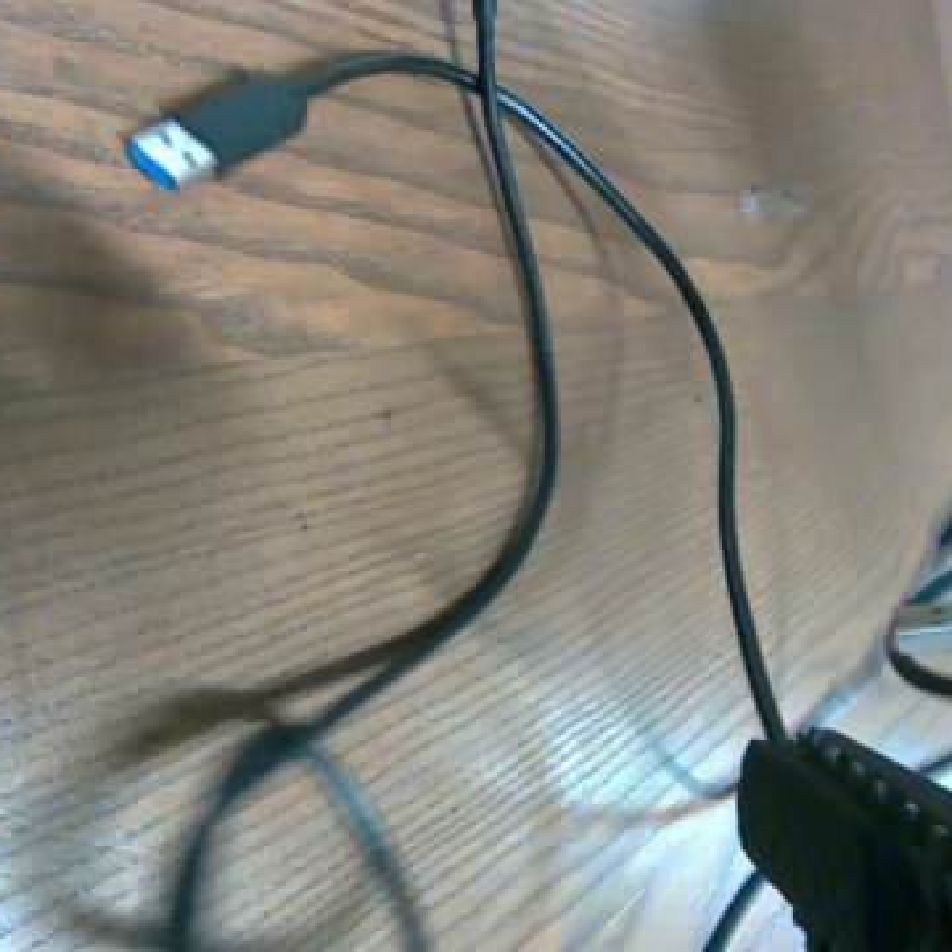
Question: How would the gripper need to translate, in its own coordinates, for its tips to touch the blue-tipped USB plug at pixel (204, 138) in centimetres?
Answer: 3.1 left / 5.7 up / 12.2 forward

